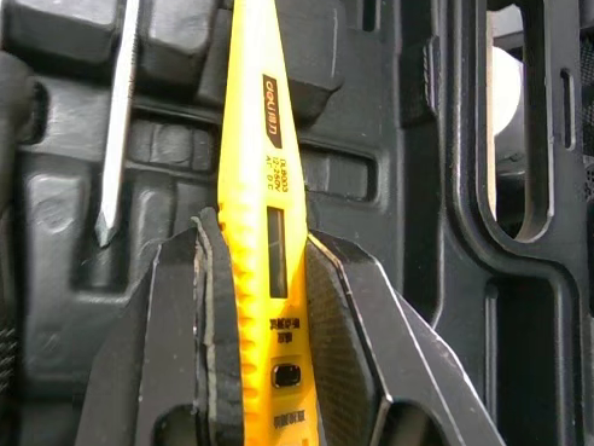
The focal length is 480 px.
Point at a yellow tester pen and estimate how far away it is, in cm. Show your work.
Pixel: (258, 173)
Edge pixels: (219, 224), (306, 219)
Size in pixels = √((306 - 219)² + (224 - 219)²) = 87 px
Actual size ≈ 1.7 cm
Distance from the camera = focal length × actual size / size in pixels = 480 × 1.7 / 87 = 9.4 cm
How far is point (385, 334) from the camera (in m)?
0.064
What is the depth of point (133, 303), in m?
0.069
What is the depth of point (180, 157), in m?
0.118
